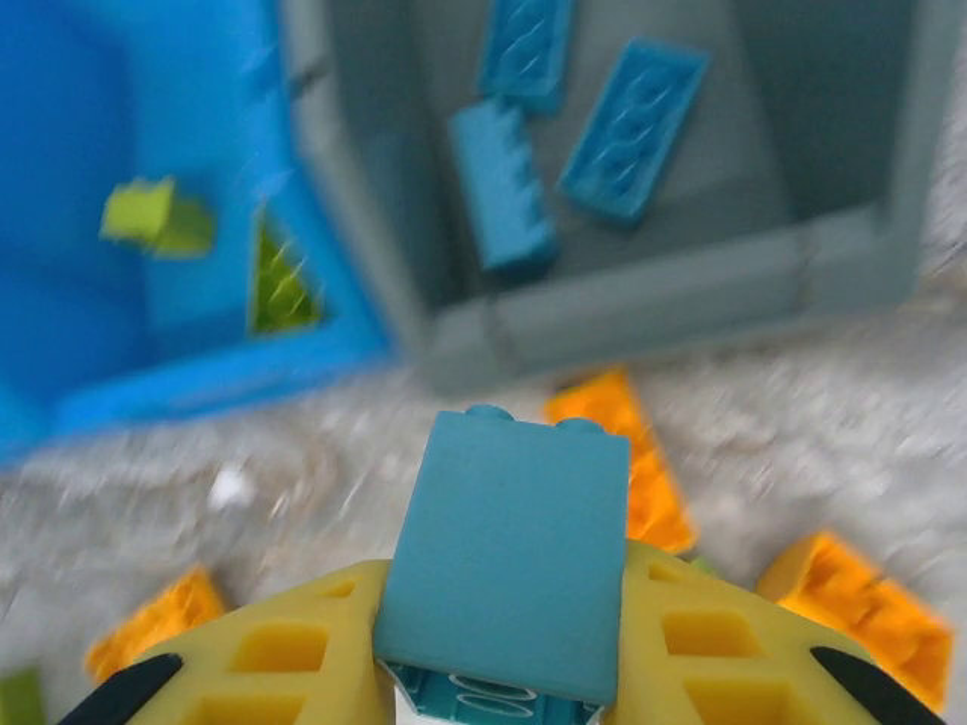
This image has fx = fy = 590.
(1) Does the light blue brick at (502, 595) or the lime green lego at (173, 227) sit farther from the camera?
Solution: The lime green lego
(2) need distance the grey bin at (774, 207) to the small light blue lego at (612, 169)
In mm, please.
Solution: 64 mm
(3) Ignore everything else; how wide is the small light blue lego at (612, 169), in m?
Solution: 0.032 m
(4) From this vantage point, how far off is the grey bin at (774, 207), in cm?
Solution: 22.4 cm
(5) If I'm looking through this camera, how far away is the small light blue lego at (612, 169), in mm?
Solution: 222 mm
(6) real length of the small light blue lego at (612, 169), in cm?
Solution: 6.8 cm
